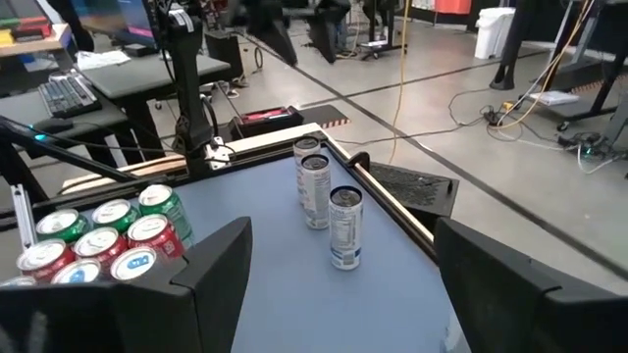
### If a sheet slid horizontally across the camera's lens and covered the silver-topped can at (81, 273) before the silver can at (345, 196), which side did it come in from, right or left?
Left

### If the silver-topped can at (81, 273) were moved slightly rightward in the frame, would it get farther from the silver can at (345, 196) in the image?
No

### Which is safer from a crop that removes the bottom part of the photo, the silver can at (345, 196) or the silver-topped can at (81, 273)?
The silver can

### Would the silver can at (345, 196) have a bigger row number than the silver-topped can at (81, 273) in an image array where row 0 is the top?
No

